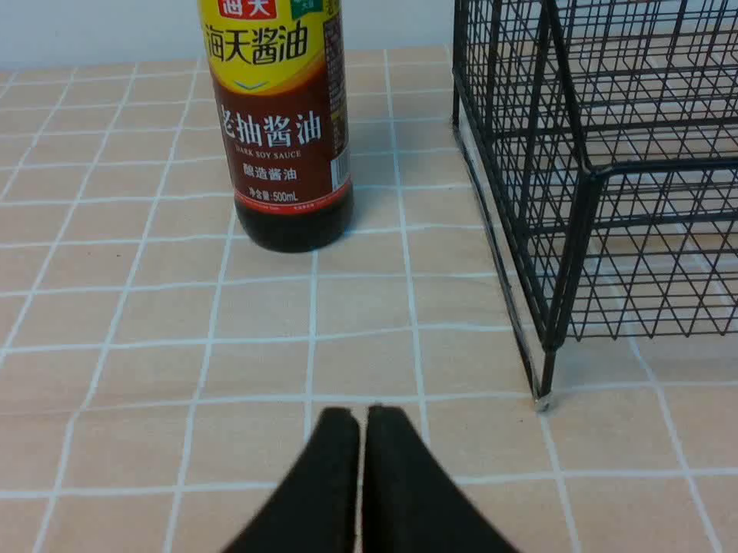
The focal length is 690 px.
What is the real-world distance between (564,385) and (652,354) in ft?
0.147

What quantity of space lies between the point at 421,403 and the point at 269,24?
16.7 cm

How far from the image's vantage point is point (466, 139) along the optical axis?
451mm

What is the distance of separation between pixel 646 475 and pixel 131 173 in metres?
0.334

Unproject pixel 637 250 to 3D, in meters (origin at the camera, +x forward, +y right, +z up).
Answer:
(0.361, 0.137, 0.014)

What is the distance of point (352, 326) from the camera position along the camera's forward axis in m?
0.328

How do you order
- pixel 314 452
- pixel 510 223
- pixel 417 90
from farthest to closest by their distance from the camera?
pixel 417 90 → pixel 510 223 → pixel 314 452

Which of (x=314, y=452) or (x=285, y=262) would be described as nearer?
(x=314, y=452)

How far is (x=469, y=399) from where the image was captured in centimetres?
29.4

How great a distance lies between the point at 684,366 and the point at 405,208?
167mm

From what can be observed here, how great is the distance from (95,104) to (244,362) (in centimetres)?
28.9

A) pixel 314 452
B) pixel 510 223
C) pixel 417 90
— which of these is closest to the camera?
pixel 314 452

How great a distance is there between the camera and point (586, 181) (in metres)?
0.212

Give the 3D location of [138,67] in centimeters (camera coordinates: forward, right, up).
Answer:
(54.7, -18.2, 16.5)

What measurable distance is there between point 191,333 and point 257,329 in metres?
0.031

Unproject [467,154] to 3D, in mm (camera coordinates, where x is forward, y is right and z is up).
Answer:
(438, 61, 76)

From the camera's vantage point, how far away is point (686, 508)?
0.256m

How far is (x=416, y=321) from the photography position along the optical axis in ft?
1.083

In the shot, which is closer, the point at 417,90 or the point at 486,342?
the point at 486,342

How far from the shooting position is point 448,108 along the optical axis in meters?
0.485

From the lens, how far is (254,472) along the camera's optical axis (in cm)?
26.8

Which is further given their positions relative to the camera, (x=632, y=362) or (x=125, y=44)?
(x=125, y=44)

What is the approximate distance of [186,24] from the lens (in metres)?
0.545
